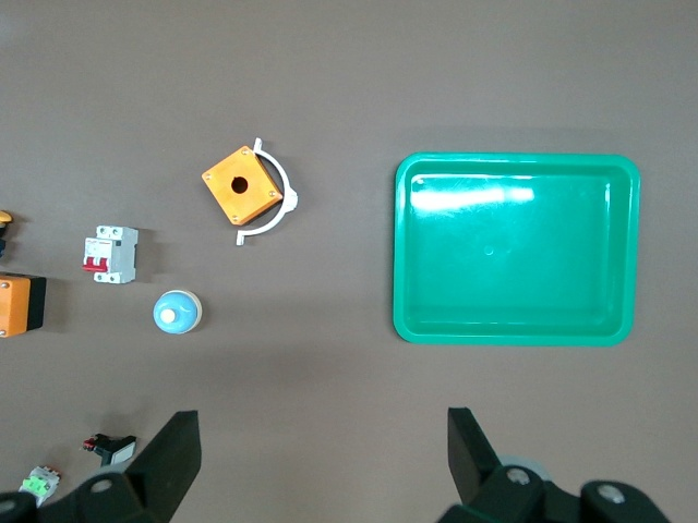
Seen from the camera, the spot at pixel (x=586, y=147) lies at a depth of 593mm.
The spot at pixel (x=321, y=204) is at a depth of 605mm.
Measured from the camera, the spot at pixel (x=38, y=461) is 637mm away.
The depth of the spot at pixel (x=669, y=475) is 619mm.
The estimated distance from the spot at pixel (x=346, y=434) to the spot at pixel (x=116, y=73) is 622mm.
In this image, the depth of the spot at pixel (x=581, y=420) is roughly 617mm.
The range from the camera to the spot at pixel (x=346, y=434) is 626mm.
